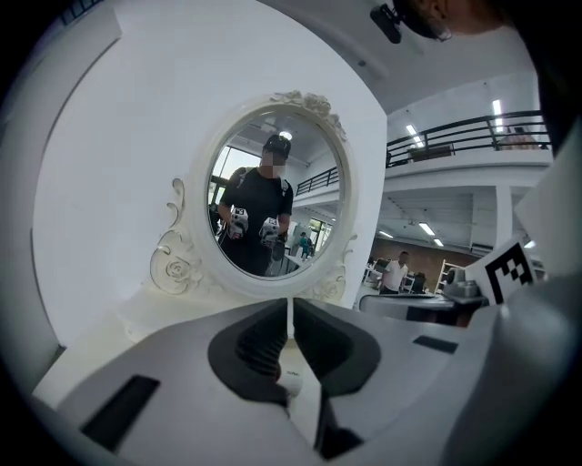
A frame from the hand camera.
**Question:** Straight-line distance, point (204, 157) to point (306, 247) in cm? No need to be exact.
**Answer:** I'd say 41 centimeters.

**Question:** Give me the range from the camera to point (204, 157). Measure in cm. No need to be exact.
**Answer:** 28 centimeters.

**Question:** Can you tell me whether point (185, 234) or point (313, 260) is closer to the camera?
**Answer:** Point (185, 234) is the nearer one.

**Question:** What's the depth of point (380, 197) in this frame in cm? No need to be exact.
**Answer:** 62 centimeters or so.

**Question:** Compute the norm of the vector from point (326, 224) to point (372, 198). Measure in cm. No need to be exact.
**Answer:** I get 30 centimeters.

